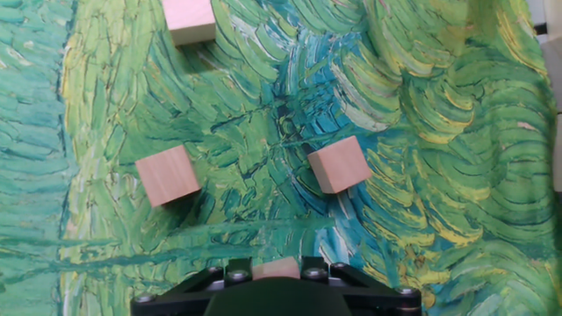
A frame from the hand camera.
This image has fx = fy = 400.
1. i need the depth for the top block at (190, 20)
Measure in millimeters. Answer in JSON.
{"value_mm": 253}
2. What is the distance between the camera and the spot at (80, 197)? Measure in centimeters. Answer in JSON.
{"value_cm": 26.3}
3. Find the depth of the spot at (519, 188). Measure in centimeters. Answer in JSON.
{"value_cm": 31.1}
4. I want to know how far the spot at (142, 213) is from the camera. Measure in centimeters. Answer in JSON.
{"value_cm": 26.8}
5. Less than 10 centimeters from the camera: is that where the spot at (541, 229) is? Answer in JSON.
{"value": false}
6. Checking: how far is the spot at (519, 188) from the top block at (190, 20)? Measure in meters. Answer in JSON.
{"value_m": 0.274}
